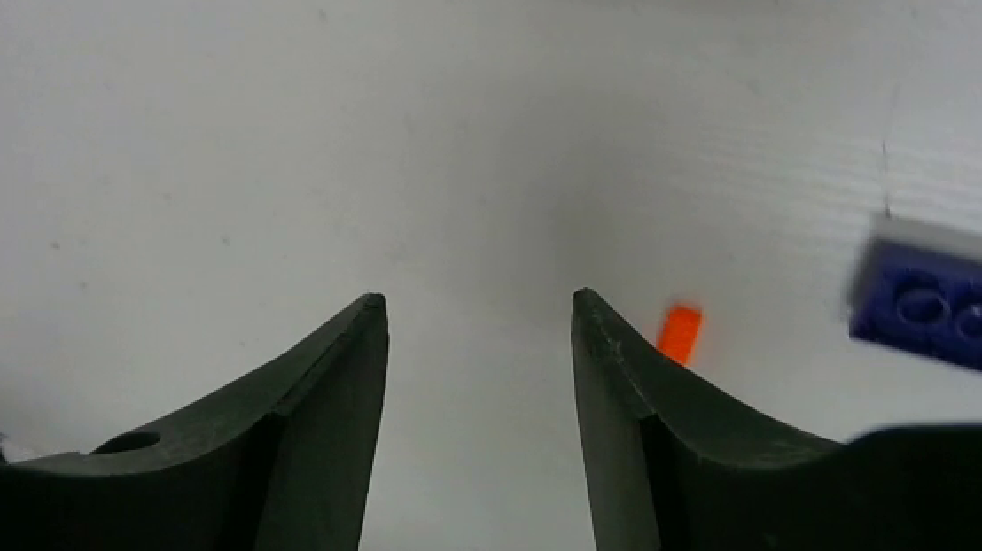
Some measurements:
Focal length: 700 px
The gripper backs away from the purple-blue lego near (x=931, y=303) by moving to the left.
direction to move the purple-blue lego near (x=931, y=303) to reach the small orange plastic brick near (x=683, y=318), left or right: left
